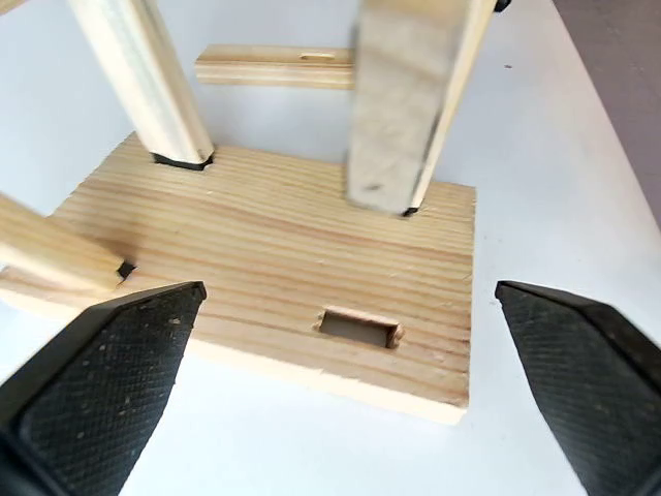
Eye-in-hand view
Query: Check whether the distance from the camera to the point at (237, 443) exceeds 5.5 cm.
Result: yes
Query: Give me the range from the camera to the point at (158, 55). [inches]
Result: 5.9 in
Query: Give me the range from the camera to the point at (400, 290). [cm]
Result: 14.8 cm
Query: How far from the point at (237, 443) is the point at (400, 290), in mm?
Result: 97 mm
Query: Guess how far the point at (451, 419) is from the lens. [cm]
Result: 13.2 cm
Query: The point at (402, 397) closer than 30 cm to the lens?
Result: yes
